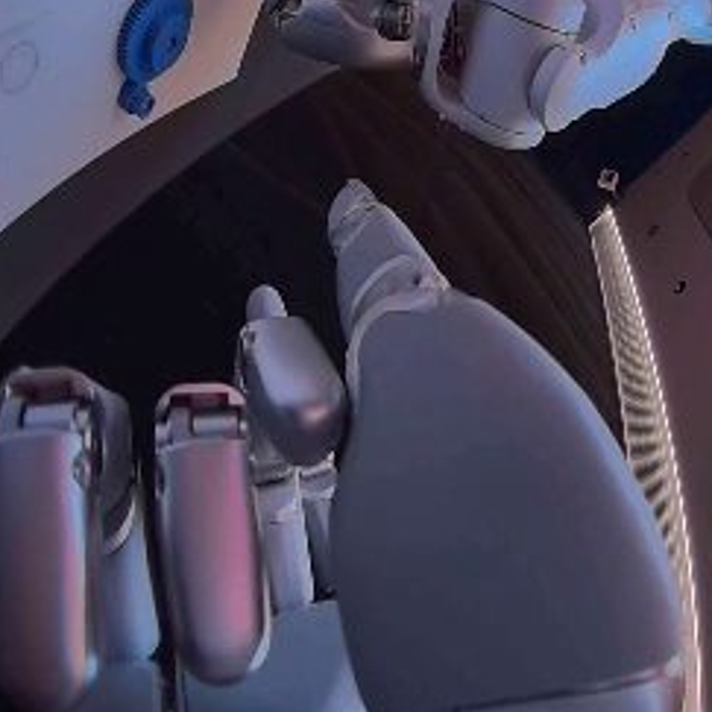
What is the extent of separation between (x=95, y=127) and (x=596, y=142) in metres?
3.060

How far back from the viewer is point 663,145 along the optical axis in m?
2.189

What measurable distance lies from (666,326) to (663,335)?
0.046 metres

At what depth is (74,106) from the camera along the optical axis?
200 mm

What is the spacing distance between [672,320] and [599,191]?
1.235m

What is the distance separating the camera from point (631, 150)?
2304mm

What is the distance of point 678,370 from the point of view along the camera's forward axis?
1475 mm

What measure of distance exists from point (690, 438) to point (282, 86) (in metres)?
1.770

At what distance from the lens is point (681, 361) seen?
147.9 cm

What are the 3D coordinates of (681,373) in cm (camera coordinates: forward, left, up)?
(145.2, -150.3, -6.0)

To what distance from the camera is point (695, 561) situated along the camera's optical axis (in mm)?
1011

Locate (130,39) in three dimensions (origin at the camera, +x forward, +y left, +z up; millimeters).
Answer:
(196, 143, 159)

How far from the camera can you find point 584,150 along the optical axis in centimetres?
241.1

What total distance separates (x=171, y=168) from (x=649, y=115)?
3109 mm

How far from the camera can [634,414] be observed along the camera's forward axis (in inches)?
63.32

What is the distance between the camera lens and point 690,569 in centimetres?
101.4

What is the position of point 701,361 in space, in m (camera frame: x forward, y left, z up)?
(1.366, -1.556, -0.015)

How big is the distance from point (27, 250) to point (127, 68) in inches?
5.37
